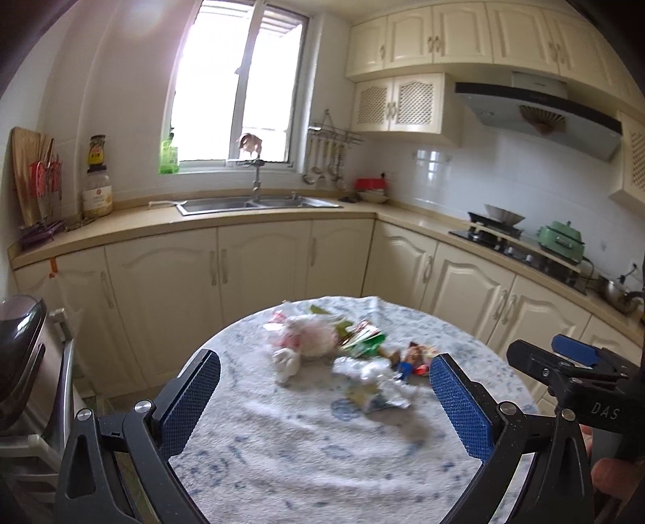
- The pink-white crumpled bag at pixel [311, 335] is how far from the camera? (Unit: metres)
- 0.351 m
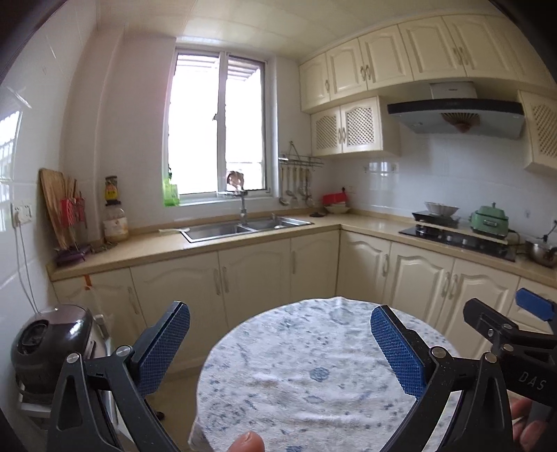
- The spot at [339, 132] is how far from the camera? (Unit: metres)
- 1.617 m
